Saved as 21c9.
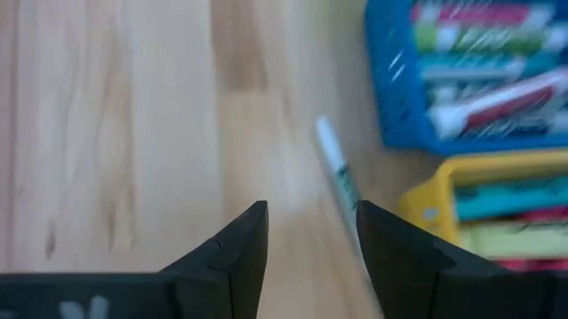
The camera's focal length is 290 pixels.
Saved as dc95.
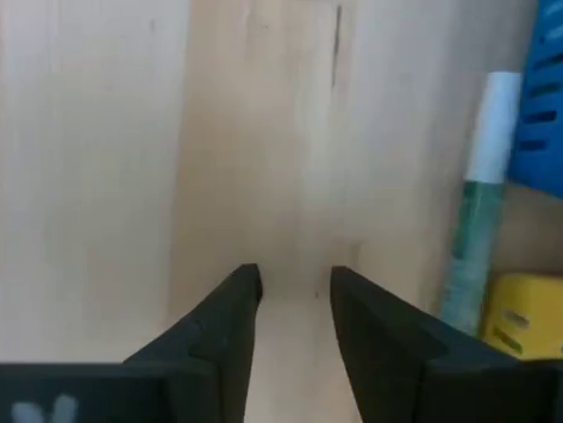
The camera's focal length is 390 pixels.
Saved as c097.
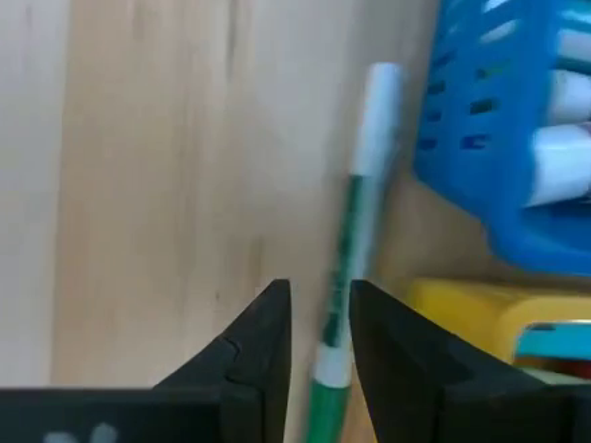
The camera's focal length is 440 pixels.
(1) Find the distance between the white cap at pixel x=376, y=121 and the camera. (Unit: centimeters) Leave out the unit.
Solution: 12.2
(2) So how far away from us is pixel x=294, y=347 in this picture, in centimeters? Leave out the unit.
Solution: 13.1
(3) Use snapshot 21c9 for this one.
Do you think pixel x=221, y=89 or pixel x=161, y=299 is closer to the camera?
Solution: pixel x=161, y=299
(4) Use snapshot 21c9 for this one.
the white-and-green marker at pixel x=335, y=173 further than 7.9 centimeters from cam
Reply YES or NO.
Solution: YES
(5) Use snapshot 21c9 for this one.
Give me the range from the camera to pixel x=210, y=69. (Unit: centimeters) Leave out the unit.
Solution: 16.5
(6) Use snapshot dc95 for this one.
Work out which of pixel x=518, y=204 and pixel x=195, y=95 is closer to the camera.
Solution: pixel x=195, y=95
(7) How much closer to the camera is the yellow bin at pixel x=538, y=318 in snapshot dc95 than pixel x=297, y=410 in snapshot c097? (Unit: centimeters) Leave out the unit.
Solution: 3.2
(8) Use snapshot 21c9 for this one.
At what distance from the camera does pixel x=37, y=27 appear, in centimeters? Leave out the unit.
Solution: 15.2
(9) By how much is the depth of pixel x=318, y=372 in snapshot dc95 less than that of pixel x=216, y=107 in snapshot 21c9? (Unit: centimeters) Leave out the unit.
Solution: 4.8
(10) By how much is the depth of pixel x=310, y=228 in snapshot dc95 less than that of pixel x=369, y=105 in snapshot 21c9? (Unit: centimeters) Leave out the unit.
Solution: 7.4
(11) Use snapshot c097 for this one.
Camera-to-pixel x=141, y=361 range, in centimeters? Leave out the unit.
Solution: 12.0
